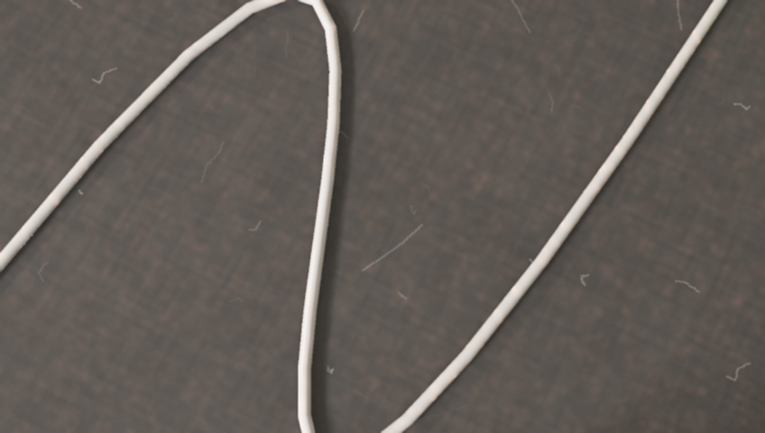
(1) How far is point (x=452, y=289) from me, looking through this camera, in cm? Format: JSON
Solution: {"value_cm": 44.9}
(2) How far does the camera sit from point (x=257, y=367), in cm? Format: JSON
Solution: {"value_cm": 43.8}
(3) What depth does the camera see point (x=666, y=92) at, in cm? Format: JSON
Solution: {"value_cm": 47.4}
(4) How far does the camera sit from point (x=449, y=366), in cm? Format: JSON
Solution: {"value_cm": 43.5}
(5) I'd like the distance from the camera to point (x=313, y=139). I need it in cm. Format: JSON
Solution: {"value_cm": 46.8}
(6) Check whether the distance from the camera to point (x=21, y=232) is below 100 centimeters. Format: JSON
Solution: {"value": true}
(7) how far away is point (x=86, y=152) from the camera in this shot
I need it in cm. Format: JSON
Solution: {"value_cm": 46.1}
